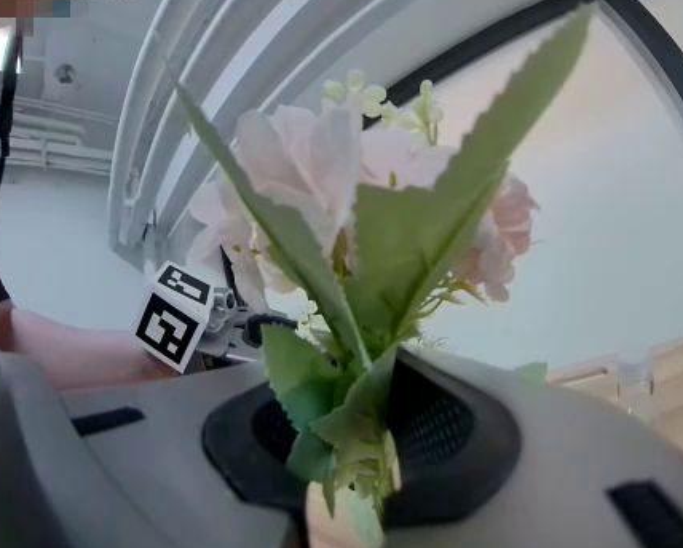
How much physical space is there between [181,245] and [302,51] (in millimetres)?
1677

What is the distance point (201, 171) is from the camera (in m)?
1.337

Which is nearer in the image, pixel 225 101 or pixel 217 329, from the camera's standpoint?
pixel 217 329

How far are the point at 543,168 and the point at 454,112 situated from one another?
39.1cm

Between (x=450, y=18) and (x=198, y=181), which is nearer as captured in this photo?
(x=450, y=18)

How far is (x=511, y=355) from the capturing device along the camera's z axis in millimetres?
747

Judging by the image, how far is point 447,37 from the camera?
0.551 meters

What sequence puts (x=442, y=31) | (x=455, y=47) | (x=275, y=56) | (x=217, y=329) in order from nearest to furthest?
(x=217, y=329), (x=442, y=31), (x=455, y=47), (x=275, y=56)

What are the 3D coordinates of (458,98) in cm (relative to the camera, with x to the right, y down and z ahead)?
(44.2, -65.3, 69.4)

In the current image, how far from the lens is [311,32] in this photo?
646 millimetres

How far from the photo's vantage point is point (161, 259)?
2.053 metres

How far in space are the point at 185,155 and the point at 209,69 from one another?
2.232 ft

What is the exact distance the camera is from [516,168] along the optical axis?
631mm

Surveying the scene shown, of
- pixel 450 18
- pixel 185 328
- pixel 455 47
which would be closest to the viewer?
pixel 185 328

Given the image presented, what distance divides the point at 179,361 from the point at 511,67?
115.4 cm

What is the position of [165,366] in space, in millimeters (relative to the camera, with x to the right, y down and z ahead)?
(-172, 96, 211)

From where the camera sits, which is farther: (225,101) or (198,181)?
(198,181)

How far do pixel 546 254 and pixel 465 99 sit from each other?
0.636 metres

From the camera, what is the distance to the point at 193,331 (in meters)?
0.202

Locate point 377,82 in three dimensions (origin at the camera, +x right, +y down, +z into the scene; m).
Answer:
(0.131, -0.741, 0.748)

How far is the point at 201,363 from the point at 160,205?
6.968 ft

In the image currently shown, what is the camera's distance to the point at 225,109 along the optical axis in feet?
3.081

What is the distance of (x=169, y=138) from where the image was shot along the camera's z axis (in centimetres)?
96.9
